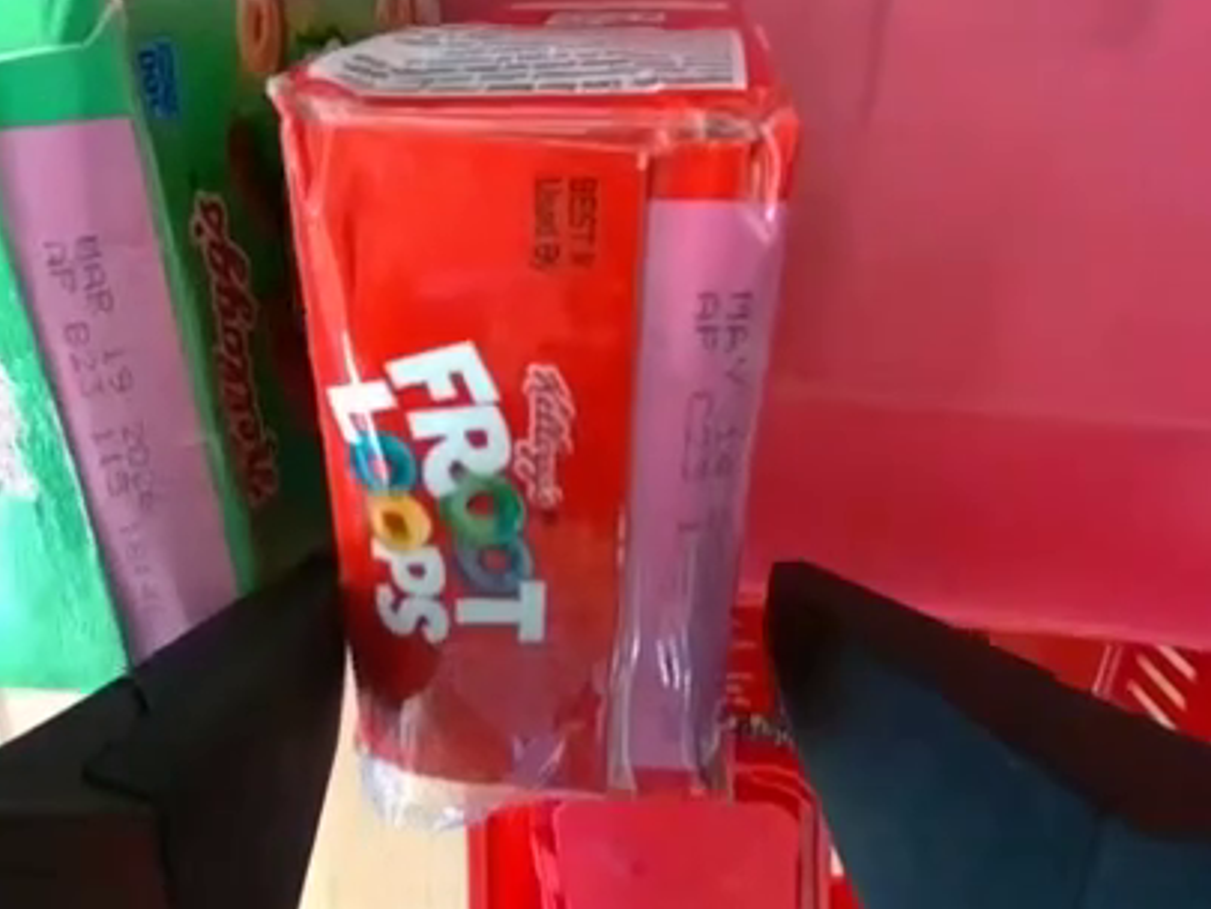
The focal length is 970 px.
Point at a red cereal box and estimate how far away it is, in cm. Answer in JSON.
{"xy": [539, 153], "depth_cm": 7.3}
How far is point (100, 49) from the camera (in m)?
0.08
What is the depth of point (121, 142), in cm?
8.0
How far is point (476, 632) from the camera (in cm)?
8.9
